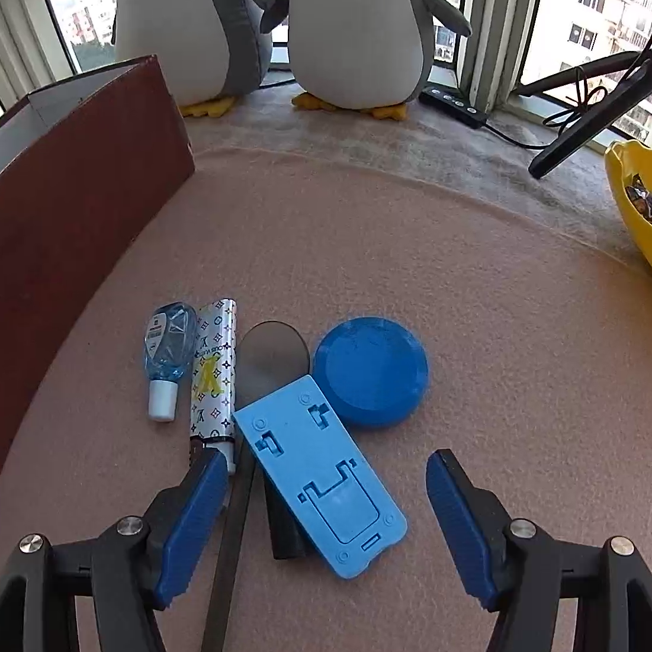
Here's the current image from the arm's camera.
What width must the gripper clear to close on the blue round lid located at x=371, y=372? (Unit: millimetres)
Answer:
48 millimetres.
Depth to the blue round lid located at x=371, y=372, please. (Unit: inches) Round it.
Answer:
6 inches.
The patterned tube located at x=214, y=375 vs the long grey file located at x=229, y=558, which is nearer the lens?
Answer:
The long grey file.
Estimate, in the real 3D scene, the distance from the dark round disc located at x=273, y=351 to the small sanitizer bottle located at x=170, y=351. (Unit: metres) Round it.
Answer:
0.05 metres.
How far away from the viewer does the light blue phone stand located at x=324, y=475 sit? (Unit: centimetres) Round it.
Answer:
13 centimetres.
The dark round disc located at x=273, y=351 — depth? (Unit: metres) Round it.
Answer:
0.16 metres.
